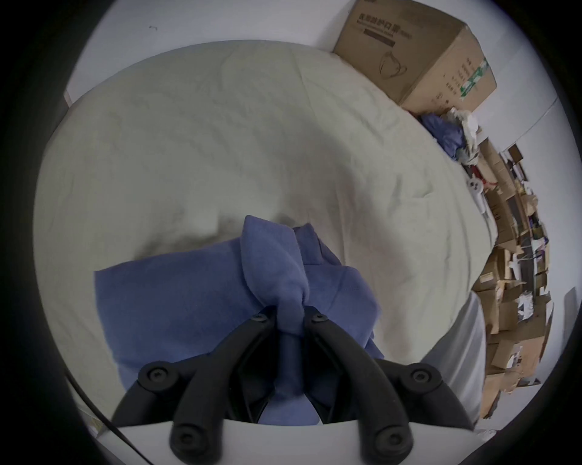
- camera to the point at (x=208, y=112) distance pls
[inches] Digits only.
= 8.1
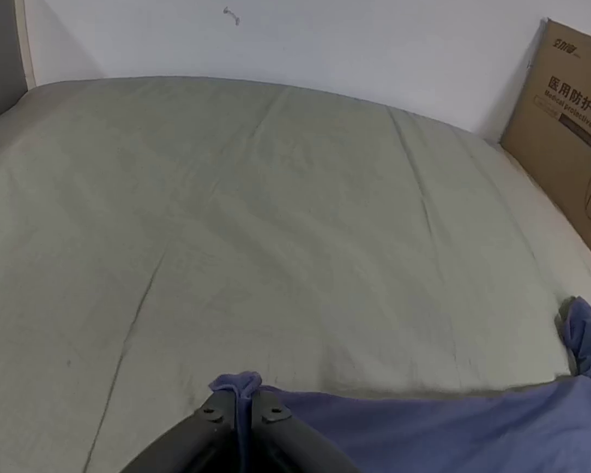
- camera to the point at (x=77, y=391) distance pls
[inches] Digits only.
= 6.1
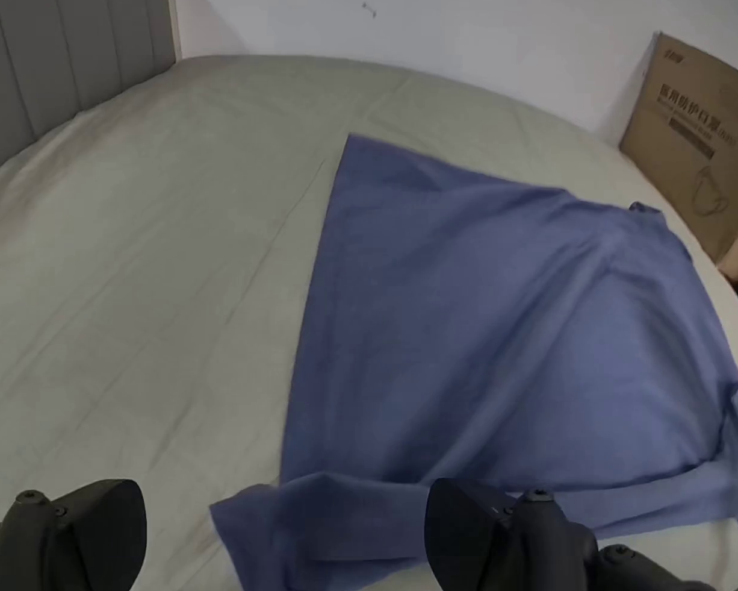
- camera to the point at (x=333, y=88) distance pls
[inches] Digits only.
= 23.4
